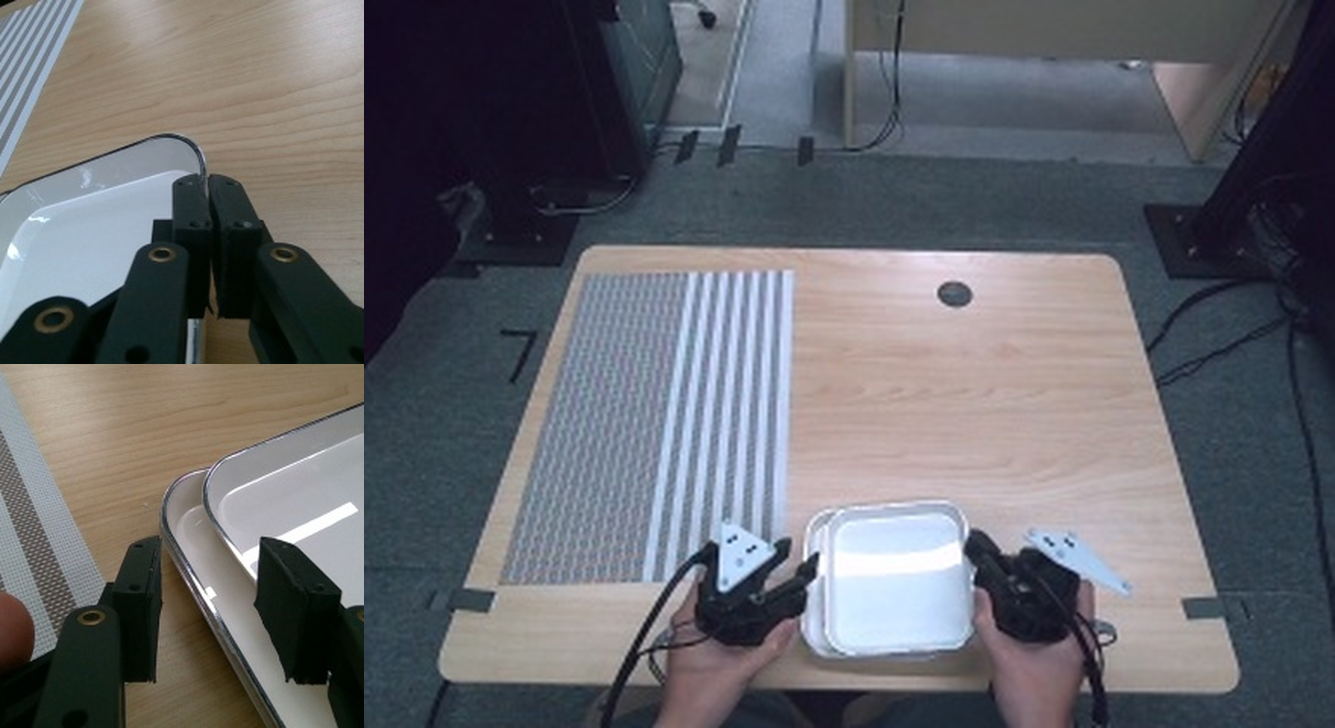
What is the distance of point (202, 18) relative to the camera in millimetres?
281

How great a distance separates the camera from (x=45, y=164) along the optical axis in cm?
25.1

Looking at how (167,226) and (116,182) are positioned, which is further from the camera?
(116,182)

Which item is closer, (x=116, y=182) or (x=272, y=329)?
(x=272, y=329)

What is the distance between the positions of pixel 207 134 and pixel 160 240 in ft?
0.430

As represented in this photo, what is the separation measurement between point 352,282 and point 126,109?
0.188 m

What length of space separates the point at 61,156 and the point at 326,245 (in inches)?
7.58

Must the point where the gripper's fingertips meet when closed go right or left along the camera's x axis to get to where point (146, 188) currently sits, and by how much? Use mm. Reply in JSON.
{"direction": "left", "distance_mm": 27}

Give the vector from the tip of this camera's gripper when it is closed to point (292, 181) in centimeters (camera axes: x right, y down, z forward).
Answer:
(4.7, -0.7, 5.1)

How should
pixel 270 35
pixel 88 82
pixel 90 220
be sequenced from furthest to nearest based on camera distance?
1. pixel 88 82
2. pixel 270 35
3. pixel 90 220

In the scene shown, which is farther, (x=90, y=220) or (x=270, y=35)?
(x=270, y=35)

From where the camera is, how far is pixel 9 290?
0.188m

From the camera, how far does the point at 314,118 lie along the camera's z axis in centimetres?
17.9

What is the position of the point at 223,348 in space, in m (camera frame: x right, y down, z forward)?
(0.017, 0.067, 0.132)

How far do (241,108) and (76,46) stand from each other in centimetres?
23.0

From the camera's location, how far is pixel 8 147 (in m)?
0.286

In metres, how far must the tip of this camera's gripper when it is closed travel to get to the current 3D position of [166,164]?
0.068

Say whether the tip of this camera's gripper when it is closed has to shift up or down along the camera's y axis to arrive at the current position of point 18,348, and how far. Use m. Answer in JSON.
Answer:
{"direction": "down", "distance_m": 0.018}

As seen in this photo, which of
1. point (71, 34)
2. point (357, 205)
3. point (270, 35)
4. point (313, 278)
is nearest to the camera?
point (313, 278)

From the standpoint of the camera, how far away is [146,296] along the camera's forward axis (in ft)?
0.191

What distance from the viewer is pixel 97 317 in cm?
6.0

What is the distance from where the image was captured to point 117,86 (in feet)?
0.892

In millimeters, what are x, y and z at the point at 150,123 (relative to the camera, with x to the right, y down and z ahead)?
(-22, -41, 230)

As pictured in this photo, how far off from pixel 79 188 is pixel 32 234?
0.042 m

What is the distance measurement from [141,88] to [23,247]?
143mm

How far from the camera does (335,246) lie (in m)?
0.139

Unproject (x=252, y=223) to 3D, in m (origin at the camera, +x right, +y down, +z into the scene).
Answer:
(0.016, 0.010, 0.076)
